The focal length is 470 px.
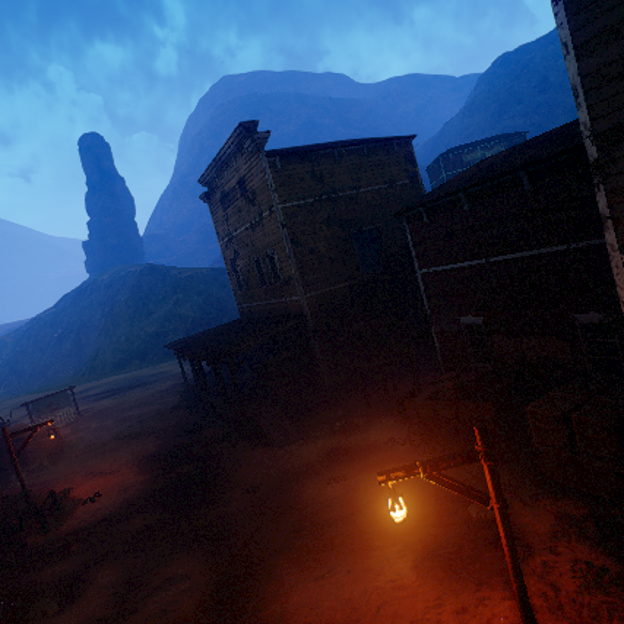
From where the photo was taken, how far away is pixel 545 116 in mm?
73561

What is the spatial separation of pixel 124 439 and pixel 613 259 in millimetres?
24593

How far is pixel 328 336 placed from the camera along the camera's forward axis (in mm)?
20425

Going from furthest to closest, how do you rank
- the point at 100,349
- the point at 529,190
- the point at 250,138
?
the point at 100,349 > the point at 250,138 > the point at 529,190

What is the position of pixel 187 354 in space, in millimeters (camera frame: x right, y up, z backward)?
(-6001, -2010, -23218)

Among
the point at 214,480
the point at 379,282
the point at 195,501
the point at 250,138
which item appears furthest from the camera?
the point at 379,282

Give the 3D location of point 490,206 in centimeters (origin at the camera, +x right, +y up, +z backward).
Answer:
(485, 287, -1234)

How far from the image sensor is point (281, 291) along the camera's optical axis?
871 inches

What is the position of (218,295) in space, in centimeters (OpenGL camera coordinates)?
(-1259, 232, -6422)

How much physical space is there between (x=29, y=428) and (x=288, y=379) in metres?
9.98

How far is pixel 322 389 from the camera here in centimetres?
2053

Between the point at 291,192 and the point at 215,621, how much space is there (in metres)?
15.6

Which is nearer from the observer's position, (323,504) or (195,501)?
(323,504)

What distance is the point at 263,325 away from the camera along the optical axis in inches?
877

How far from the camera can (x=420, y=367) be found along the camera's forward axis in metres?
22.6

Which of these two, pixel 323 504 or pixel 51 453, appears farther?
pixel 51 453

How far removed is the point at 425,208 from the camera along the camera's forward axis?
1451 centimetres

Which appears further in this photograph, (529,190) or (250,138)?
(250,138)

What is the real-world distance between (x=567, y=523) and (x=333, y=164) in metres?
16.7

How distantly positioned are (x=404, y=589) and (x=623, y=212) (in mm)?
7449

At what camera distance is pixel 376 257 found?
28.4 metres

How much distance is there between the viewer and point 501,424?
41.2 feet

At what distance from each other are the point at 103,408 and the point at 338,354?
77.0 feet
